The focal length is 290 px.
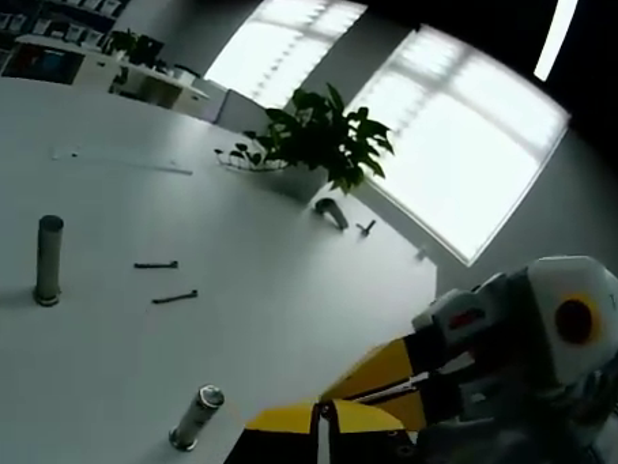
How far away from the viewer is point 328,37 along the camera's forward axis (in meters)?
2.878

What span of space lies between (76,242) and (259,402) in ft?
0.735

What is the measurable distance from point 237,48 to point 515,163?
381.3cm

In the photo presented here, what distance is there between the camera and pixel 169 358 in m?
0.183

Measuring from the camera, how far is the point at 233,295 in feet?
0.980

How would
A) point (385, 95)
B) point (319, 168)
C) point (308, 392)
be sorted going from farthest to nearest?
1. point (385, 95)
2. point (319, 168)
3. point (308, 392)

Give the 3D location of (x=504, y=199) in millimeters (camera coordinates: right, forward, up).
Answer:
(1624, 2014, 338)

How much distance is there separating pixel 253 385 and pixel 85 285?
0.167 meters

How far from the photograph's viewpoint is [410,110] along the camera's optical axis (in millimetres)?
2397

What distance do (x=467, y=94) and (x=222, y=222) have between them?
265.5 centimetres

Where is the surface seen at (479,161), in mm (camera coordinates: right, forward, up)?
(1441, 2114, 661)

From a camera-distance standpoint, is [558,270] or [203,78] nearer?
[558,270]

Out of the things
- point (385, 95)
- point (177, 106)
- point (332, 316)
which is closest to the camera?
point (332, 316)

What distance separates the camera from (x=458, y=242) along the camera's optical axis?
7.215 feet

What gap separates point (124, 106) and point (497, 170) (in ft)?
8.318

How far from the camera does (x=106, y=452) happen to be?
0.307 ft

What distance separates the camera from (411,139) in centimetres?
239.2

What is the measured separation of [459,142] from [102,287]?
2629 millimetres

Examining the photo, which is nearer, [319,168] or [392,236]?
[319,168]

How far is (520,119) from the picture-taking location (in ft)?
6.312

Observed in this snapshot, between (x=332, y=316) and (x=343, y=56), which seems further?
(x=343, y=56)

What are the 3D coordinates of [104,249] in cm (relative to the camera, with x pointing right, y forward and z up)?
(-19.9, 22.8, -0.9)

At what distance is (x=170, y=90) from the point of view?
275.6 centimetres
